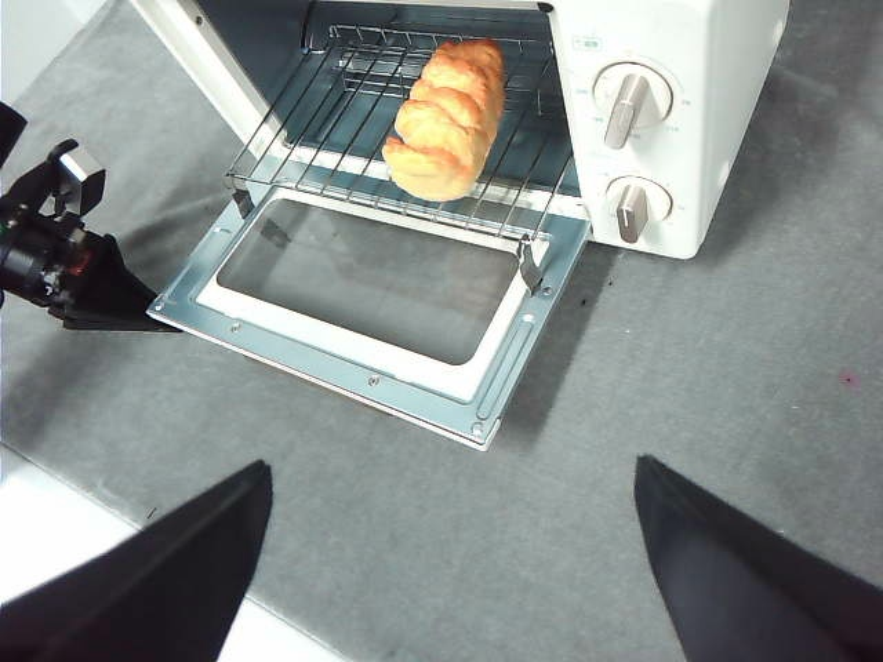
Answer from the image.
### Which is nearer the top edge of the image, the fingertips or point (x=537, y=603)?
the fingertips

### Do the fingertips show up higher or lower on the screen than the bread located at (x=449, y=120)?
lower

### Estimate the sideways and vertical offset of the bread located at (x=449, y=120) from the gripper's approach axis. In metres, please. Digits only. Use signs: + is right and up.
-0.002, 0.054

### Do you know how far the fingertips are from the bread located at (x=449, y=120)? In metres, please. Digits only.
0.281

